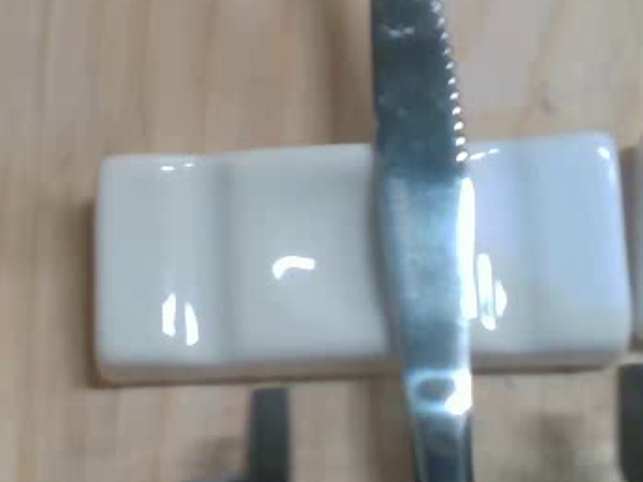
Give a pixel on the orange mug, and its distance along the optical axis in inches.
Orange mug not found.
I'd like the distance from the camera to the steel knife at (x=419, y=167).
8.7 inches.
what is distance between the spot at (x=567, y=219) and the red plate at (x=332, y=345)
Red plate not visible.
